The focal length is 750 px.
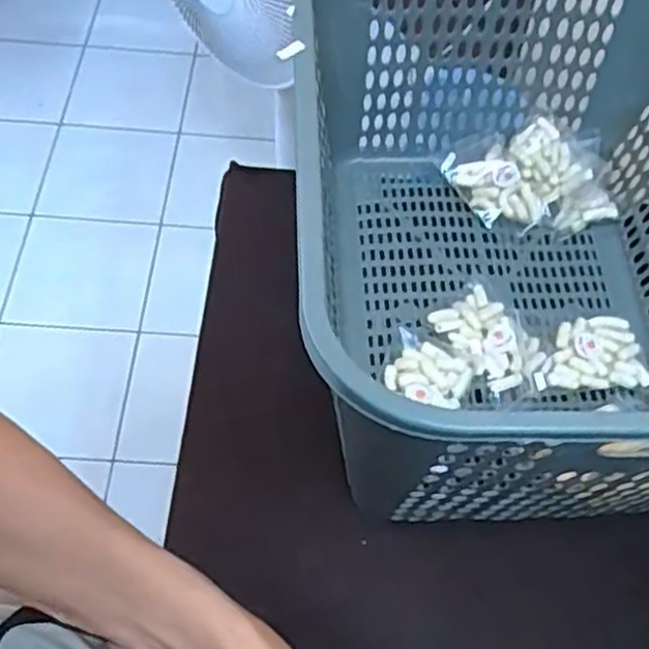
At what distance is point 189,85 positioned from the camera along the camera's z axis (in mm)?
2132

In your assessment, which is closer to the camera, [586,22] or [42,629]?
[42,629]

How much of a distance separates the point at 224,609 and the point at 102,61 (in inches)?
84.20

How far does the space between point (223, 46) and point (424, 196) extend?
470 mm

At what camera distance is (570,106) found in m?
0.867

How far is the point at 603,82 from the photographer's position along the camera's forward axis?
846mm

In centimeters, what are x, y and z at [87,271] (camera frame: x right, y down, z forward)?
(-63.5, -13.8, 203.8)

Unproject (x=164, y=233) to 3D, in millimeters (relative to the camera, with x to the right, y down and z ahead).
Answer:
(-385, -217, 1831)

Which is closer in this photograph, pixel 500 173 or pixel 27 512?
pixel 27 512

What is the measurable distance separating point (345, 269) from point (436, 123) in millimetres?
215

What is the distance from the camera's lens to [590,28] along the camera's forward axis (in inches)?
31.66

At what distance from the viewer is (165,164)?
2059 mm

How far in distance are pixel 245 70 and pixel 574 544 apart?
851 millimetres

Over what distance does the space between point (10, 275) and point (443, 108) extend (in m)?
1.524

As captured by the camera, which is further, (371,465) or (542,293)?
(542,293)

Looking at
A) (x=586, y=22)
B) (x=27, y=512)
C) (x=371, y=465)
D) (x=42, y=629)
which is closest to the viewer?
(x=27, y=512)

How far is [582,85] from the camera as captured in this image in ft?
2.791

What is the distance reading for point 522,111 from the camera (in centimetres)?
87.7

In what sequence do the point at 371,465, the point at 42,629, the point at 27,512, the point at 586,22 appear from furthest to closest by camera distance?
1. the point at 586,22
2. the point at 371,465
3. the point at 42,629
4. the point at 27,512

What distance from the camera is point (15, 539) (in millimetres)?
364

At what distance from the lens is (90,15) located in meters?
2.257

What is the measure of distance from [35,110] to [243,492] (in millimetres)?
1708

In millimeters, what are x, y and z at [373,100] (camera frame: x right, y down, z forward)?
(56, -250, 853)
